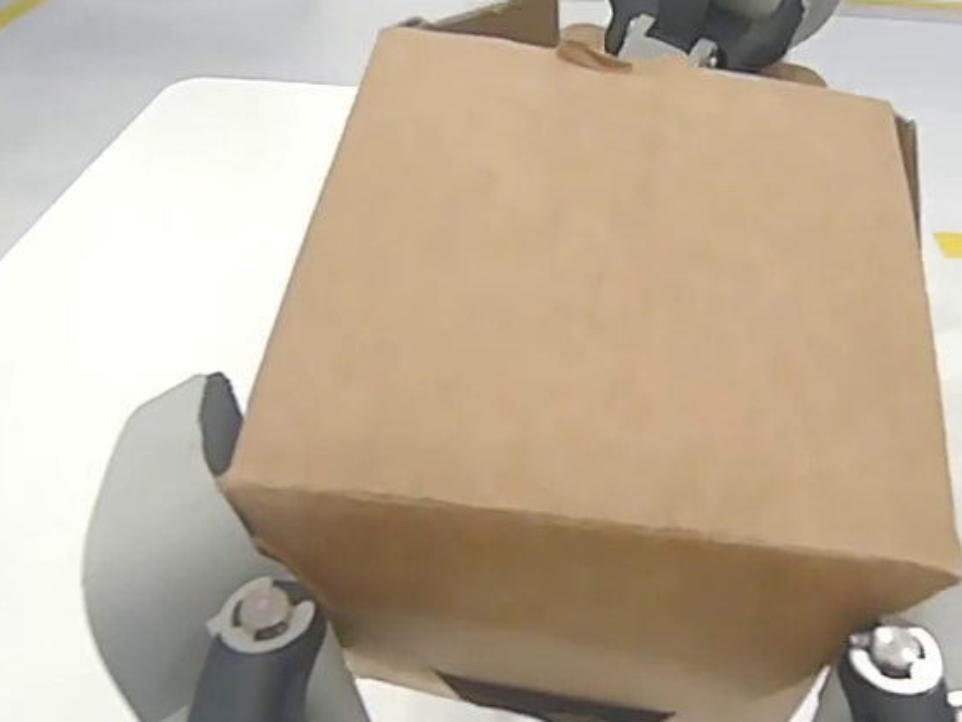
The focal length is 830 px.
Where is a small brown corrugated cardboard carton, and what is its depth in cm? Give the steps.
Location: (589, 436)
Endpoints: (290, 277), (951, 492)
Span in the image = √((951 - 290)² + (492 - 277)²) = 695 px
Real span ≈ 7.7 cm
Distance = focal length × real span / span in the image = 830 × 7.7 / 695 = 9.2 cm
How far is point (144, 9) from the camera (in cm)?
251.9
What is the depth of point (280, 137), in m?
0.613
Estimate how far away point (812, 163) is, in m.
0.108
